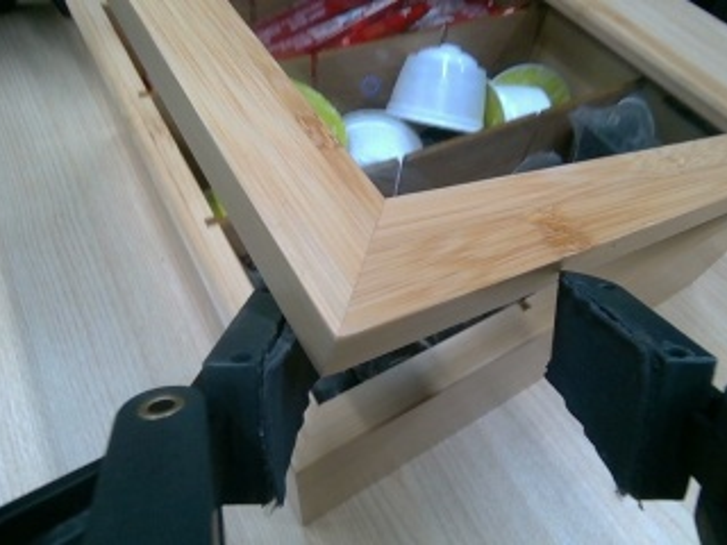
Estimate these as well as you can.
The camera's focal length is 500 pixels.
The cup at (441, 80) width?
~4.0 cm
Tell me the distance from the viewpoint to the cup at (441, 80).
~21.6 cm
